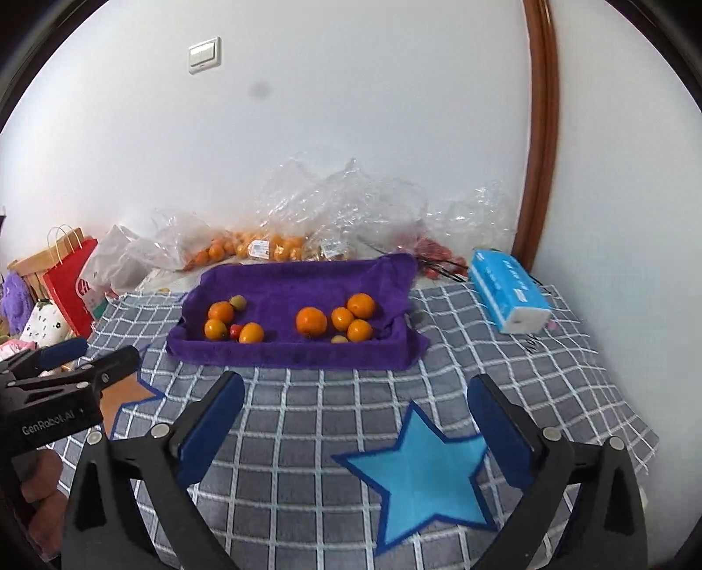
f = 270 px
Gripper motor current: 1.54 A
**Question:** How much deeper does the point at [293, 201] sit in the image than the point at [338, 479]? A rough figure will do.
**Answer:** about 13 inches

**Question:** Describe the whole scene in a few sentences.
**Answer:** A surface covered with a checked cloth stands against a pale wall, with large star shapes on the cloth. Fruit sits on a folded piece of fabric near the back, with clear plastic bags of more fruit behind it and a packet to the right. Dark gripper parts reach in from the bottom and left edges, and a hand is partly visible at the lower left.

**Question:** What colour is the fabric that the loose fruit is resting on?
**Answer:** The fabric under the fruit is purple.

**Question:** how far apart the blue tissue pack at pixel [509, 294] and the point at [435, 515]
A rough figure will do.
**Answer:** about 12 inches

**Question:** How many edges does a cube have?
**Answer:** Twelve edges

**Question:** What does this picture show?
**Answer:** It shows gripper jaws in front of a cloth-covered surface with small round fruit, plastic bags and a packet on it.

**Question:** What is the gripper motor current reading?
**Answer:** 1.54 A

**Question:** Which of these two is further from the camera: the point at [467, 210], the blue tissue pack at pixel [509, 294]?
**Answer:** the point at [467, 210]

